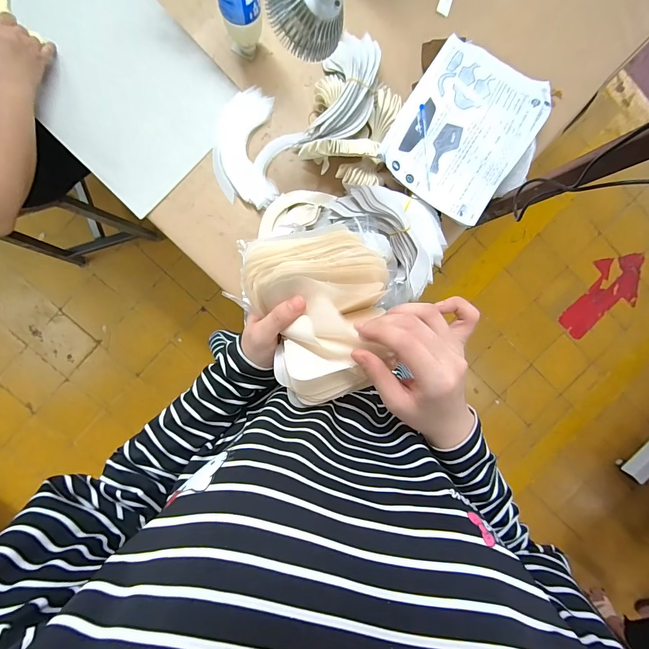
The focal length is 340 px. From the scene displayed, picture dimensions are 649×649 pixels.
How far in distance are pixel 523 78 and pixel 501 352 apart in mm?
1091

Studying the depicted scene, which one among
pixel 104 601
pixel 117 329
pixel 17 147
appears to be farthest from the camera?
pixel 117 329

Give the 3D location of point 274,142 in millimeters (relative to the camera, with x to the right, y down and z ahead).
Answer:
(-93, -336, 632)

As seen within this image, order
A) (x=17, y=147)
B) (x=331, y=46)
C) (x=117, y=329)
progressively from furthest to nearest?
(x=117, y=329)
(x=17, y=147)
(x=331, y=46)

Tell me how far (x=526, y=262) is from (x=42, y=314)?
193.5cm

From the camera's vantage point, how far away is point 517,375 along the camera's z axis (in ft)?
4.847

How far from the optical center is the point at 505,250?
140.9cm

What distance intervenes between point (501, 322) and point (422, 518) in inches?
56.01

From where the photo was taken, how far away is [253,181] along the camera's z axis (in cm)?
63.2

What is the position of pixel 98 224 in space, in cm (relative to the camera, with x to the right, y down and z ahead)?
(-79.9, -35.1, 120.7)

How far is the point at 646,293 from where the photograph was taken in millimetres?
1491

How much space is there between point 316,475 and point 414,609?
0.290ft

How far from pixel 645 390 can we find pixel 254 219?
1.811m

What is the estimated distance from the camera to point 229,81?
619mm

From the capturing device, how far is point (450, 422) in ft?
0.920

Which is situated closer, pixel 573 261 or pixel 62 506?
pixel 62 506

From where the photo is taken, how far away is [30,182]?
595 millimetres

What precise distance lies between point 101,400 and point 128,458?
126.9cm

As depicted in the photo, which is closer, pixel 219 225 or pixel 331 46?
pixel 331 46

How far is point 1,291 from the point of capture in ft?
4.195

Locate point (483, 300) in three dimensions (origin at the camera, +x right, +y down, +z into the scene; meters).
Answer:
(0.664, -0.102, 1.431)

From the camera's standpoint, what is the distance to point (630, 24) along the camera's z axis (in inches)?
25.34

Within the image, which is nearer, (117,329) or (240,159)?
(240,159)
